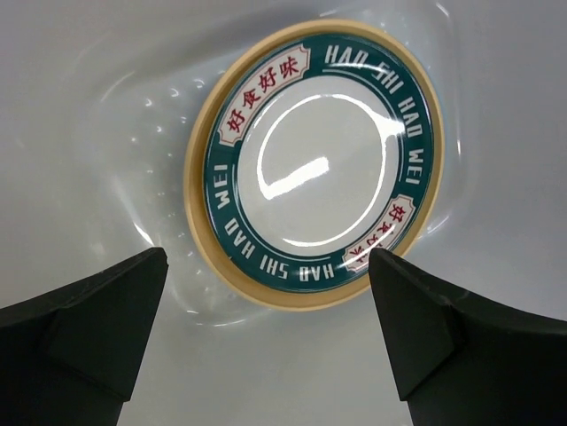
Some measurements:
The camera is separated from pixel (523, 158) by 33.8 cm.
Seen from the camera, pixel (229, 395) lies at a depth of 32.3 cm.
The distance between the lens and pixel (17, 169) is 20.7 cm.
